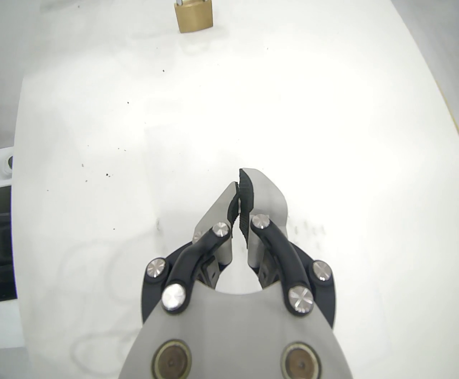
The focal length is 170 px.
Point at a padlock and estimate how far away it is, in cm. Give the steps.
Location: (194, 15)
Edges: (176, 16), (212, 14)
Size in the image = √((212 - 176)² + (16 - 14)²) = 36 px
Actual size ≈ 4.4 cm
Depth = focal length × actual size / size in the image = 170 × 4.4 / 36 = 20.8 cm
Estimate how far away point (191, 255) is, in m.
0.073
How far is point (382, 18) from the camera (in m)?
0.246
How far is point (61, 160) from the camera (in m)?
0.170
